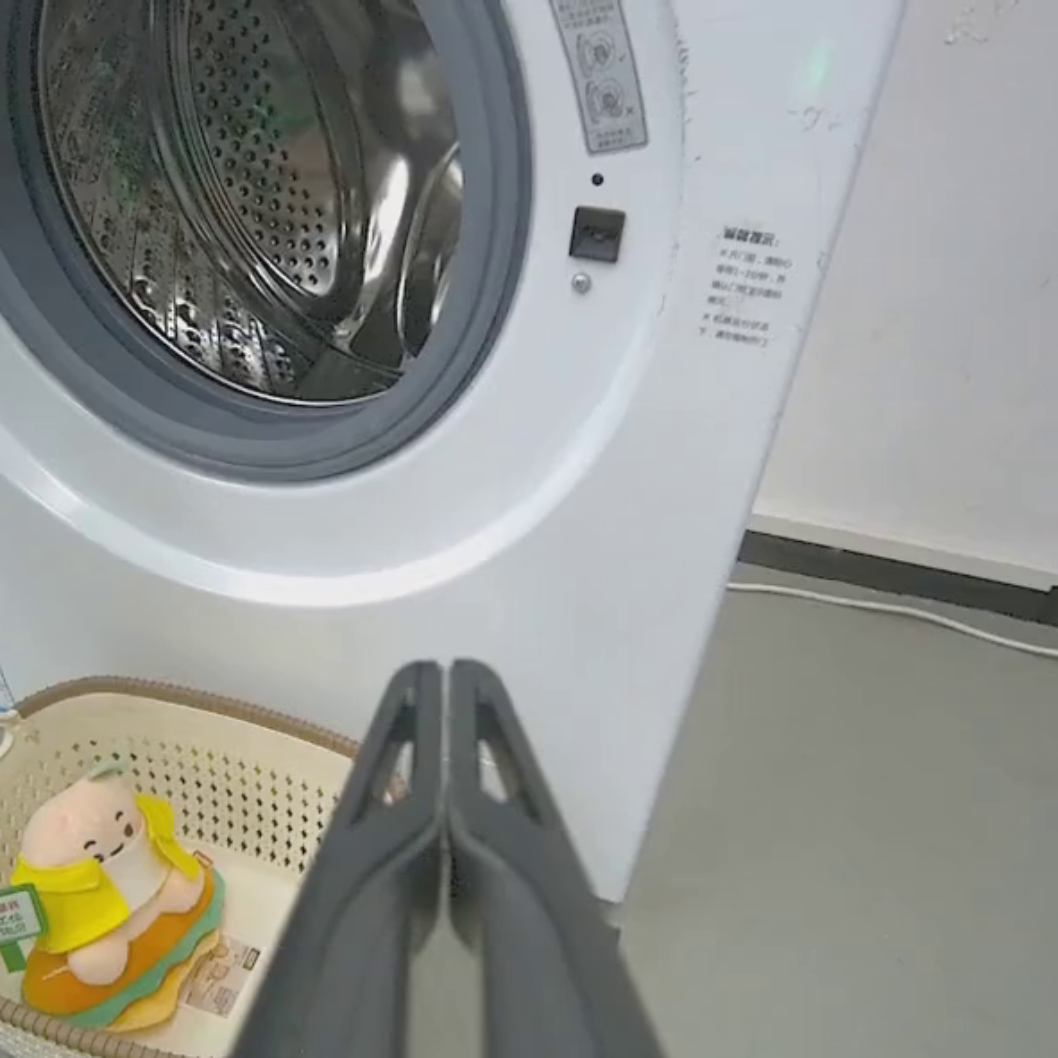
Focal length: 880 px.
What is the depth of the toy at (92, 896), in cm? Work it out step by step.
Physical size ≈ 13.7 cm
Opposite edges: (19, 851), (196, 960)
Size in the image = √((196 − 19)² + (960 − 851)²) = 208 px
Distance from the camera = focal length × physical size / size in the image = 880 × 13.7 / 208 = 58.0 cm
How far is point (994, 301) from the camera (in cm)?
80.2
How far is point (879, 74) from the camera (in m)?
0.31
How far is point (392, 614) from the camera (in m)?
0.54
